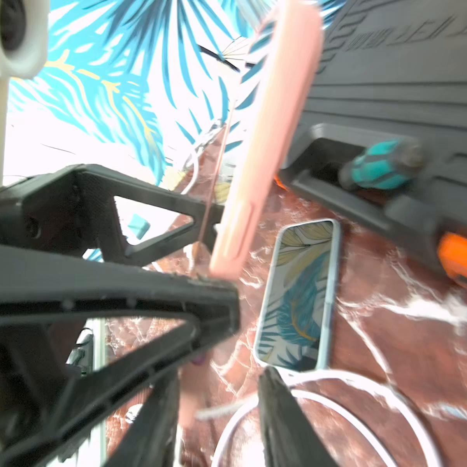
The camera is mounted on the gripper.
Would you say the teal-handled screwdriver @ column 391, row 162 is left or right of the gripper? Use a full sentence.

The side of the gripper that the teal-handled screwdriver @ column 391, row 162 is on is the right.

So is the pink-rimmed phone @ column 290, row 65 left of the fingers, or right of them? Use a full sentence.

Horizontally, the pink-rimmed phone @ column 290, row 65 is offset from the gripper to the right.

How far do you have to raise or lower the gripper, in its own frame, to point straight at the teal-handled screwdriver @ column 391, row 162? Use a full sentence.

According to the wrist camera, the teal-handled screwdriver @ column 391, row 162 sits relative to the claw's center line at 5.2 cm up.

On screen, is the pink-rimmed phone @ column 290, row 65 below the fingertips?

No.

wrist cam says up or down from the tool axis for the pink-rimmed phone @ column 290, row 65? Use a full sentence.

To be aimed dead at the pink-rimmed phone @ column 290, row 65, I should move in my camera view up.

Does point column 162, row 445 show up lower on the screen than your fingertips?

Yes.

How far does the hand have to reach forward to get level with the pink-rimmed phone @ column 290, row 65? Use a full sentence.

Looking down the gripper's axis, the fingertips are behind the pink-rimmed phone @ column 290, row 65 by 0.8 cm.

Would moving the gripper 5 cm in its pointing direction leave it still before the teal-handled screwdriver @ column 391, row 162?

yes

